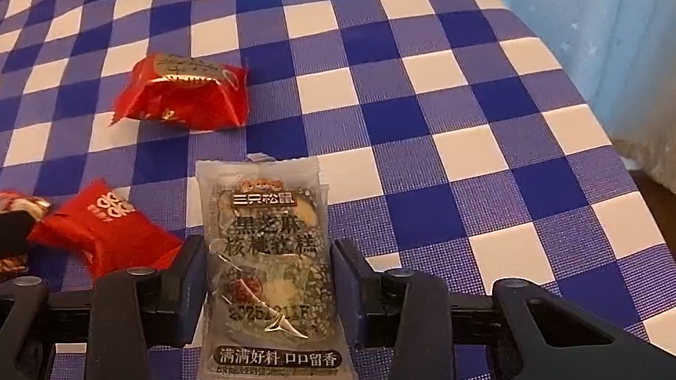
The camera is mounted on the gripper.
length (the small candy at (199, 95)):
58 mm.
range the red packet at (99, 226) to the small candy at (199, 95):
80 mm.
closer: the red packet at (99, 226) or the small candy at (199, 95):
The red packet.
